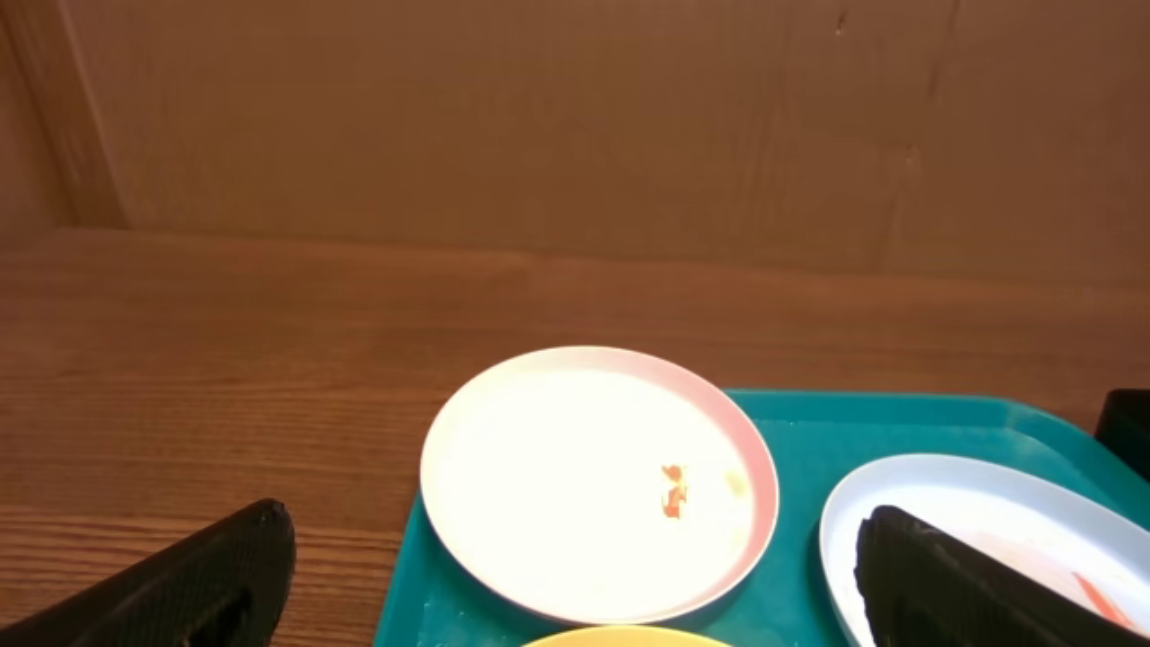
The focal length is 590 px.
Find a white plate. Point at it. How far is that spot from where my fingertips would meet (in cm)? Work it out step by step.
Where the fingertips would meet: pixel (572, 532), depth ~ 9.5 cm
White plate: pixel (565, 434), depth ~ 35.1 cm
Ahead = object depth - fingertip depth = 35.1 - 9.5 = 25.6 cm
Right of the fingertips ~ -0.7 cm
Down from the fingertips ~ 3.1 cm
Distance = sqrt(ahead**2 + right**2 + down**2) = sqrt(25.6**2 + (-0.7)**2 + 3.1**2) = 25.8 cm
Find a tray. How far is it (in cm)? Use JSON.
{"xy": [829, 432], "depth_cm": 38.3}
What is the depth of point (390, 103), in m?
0.552
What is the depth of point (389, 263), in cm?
57.6
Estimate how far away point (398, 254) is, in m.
0.594
